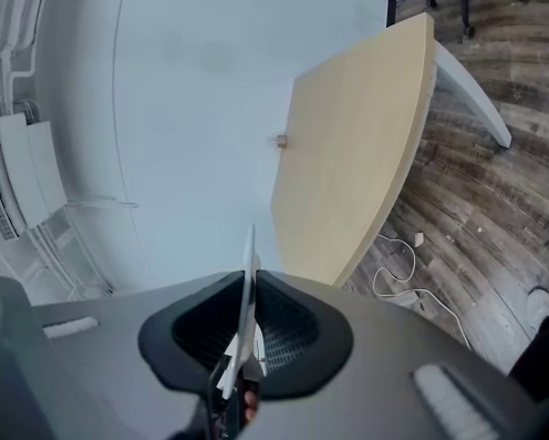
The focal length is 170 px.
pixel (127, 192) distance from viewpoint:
127.5 cm
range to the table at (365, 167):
36.7 cm
